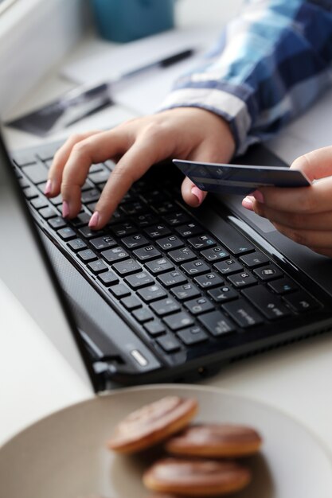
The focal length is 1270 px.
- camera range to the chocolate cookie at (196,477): 0.579 metres
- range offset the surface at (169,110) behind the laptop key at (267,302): 0.201 metres
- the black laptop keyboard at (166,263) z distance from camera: 0.786 metres
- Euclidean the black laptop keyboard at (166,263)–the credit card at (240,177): 0.074 metres
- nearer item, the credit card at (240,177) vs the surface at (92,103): the credit card at (240,177)
